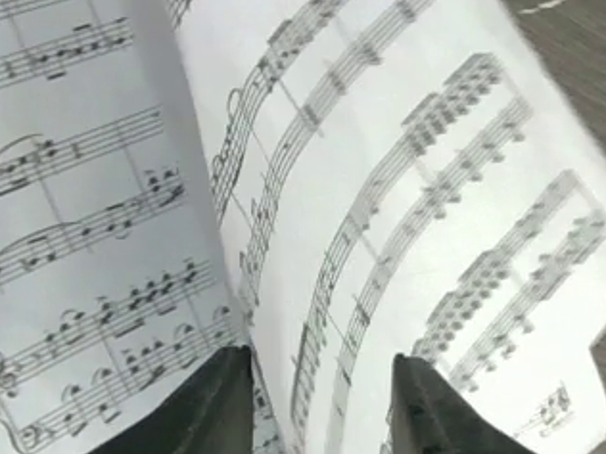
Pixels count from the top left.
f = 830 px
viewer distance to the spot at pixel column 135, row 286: 8.9 inches
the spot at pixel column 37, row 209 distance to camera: 8.4 inches
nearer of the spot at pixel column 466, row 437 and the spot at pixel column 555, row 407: the spot at pixel column 466, row 437
